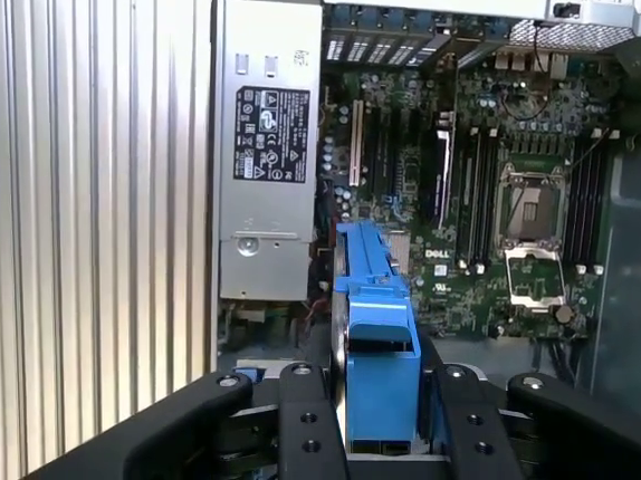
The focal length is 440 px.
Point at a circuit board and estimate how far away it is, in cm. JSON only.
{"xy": [471, 162], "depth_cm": 46.3}
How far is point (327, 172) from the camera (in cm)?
45.5
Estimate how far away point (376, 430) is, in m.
0.128
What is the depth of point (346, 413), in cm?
13.0
